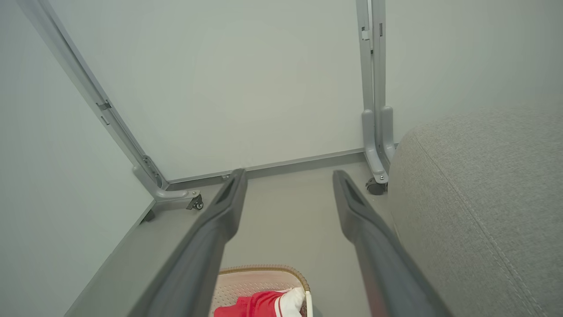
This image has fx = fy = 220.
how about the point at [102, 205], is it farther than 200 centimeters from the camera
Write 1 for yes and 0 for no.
0
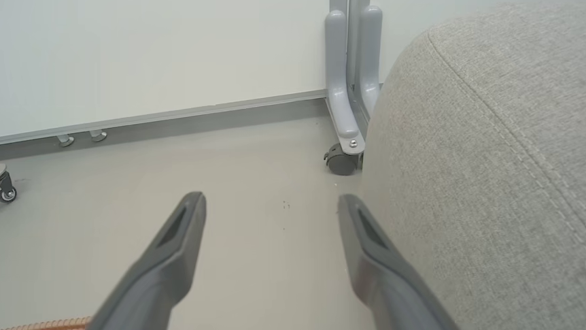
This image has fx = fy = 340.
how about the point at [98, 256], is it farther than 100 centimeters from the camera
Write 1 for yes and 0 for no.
0
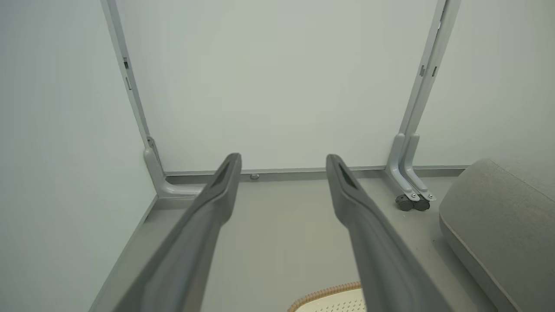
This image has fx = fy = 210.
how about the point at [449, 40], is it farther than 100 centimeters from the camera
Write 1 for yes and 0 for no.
0
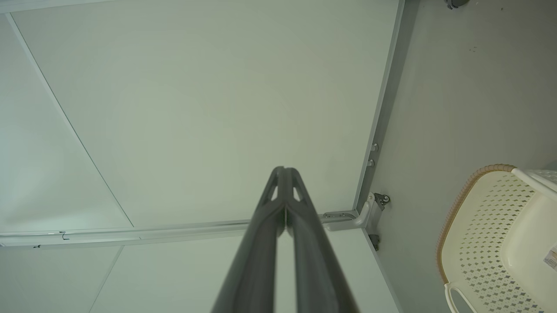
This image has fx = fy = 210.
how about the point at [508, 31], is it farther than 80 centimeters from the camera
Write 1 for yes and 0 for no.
0
